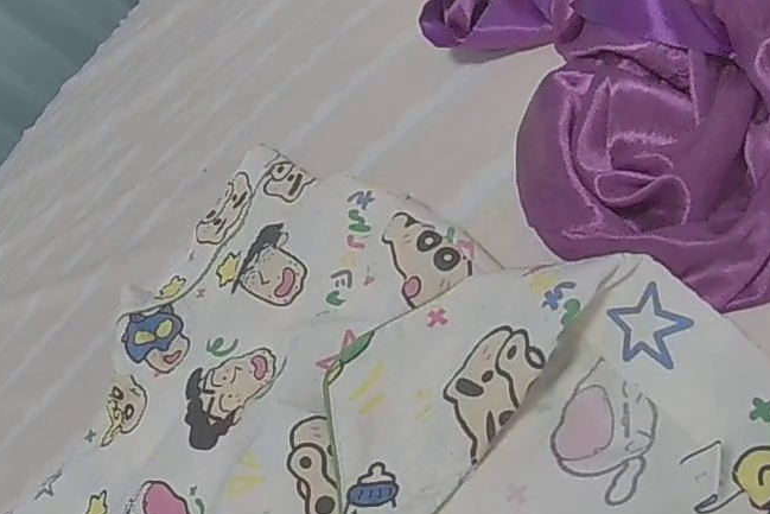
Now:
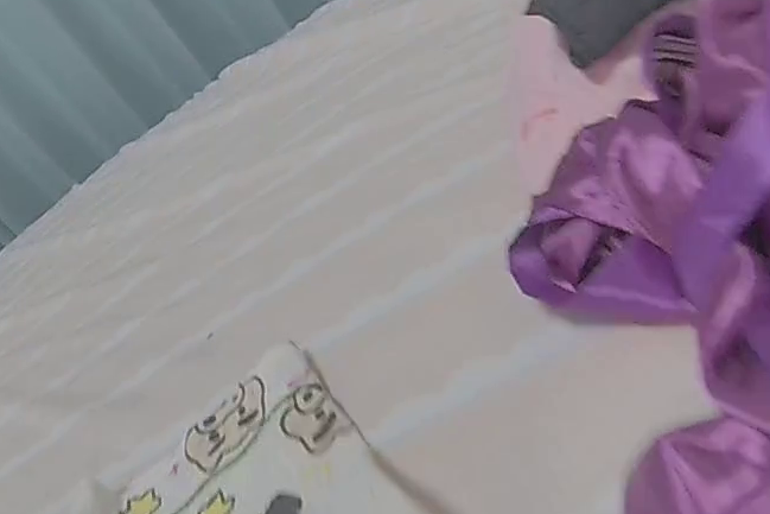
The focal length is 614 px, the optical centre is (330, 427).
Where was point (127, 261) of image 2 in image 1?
[106, 158]
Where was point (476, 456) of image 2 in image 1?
[425, 156]
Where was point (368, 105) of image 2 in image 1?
out of view
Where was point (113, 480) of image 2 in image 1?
[147, 283]
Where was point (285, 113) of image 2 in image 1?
[216, 6]
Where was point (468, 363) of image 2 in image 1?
[408, 110]
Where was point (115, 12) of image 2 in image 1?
out of view
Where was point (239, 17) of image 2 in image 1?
out of view
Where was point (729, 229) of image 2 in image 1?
out of view
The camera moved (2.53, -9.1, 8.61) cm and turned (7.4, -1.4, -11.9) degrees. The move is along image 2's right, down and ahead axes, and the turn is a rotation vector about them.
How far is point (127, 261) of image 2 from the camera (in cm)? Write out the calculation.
Same point in image 1: (106, 158)
Lens distortion: too large to triangulate
Depth by eye: about 56.2 cm
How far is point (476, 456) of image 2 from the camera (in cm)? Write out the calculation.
Same point in image 1: (425, 156)
Lens distortion: too large to triangulate
Depth by eye: about 20.8 cm
